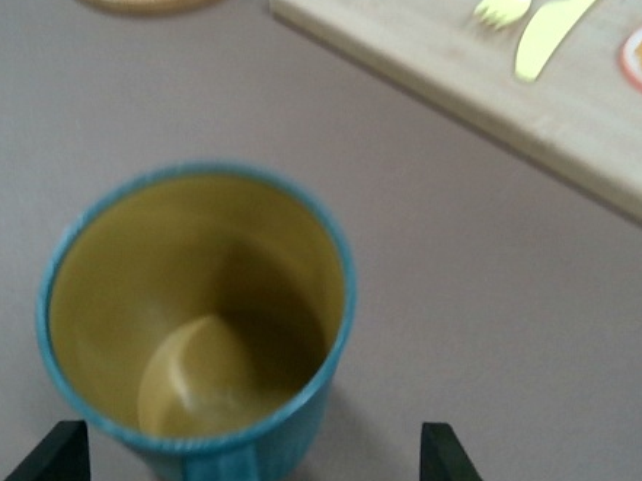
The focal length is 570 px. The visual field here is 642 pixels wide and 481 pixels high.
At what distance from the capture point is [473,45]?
0.33 metres

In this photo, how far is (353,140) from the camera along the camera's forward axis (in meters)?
0.30

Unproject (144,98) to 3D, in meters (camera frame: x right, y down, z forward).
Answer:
(-0.101, -0.081, 0.317)

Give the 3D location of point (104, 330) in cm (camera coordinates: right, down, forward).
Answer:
(-7.1, 2.9, 18.1)

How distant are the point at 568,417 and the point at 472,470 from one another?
123mm

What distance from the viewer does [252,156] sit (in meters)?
0.29

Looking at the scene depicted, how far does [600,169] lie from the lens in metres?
0.28

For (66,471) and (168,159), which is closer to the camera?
(66,471)

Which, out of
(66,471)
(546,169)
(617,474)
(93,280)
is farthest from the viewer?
(546,169)

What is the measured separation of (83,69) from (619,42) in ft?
1.03

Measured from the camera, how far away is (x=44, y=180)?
281 mm

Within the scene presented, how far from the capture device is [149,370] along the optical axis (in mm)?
225

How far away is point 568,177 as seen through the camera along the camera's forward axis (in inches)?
11.57

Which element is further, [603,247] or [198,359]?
[603,247]

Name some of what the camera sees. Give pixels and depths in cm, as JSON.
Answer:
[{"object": "cup", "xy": [200, 308], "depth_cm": 23.1}]

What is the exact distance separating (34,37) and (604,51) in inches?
13.51

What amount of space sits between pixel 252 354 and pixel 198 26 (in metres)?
0.22

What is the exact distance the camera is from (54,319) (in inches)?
5.65
